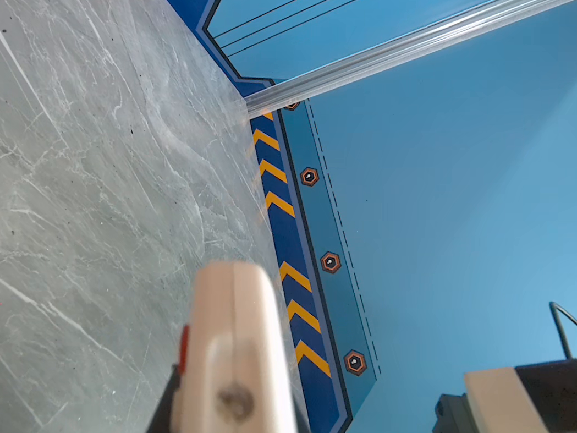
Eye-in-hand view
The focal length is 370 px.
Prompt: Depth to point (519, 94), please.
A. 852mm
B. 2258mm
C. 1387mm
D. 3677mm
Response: A

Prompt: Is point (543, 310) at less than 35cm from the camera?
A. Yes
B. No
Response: B

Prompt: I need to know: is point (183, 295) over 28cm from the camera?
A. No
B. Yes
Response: B

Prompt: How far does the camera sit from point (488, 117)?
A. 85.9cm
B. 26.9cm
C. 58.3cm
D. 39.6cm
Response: A

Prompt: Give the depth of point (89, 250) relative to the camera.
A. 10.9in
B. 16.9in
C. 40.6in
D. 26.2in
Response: A

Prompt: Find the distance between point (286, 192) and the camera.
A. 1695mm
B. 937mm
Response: B

